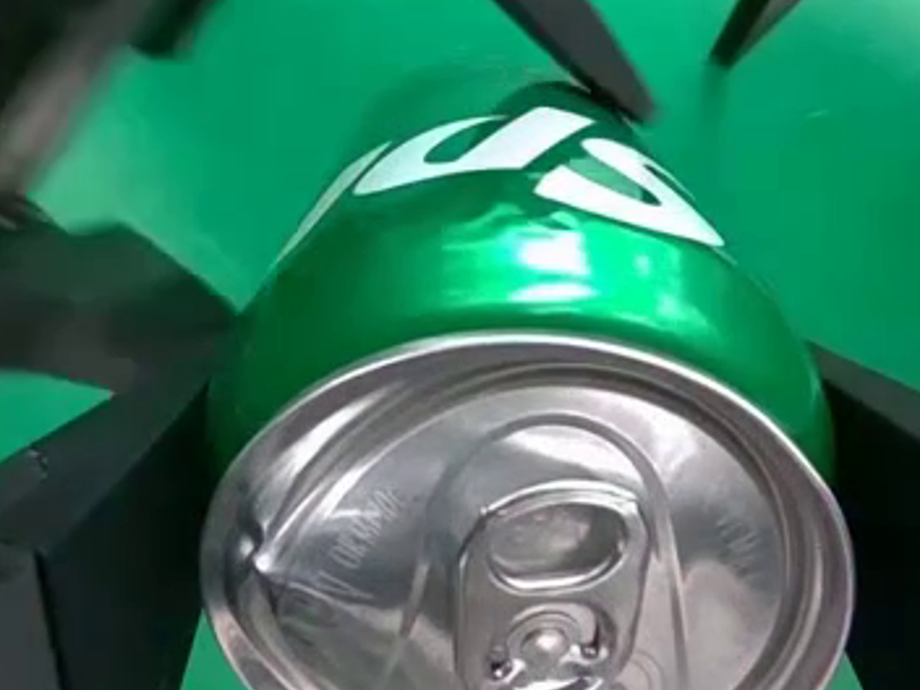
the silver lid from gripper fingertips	3.5 centimetres.
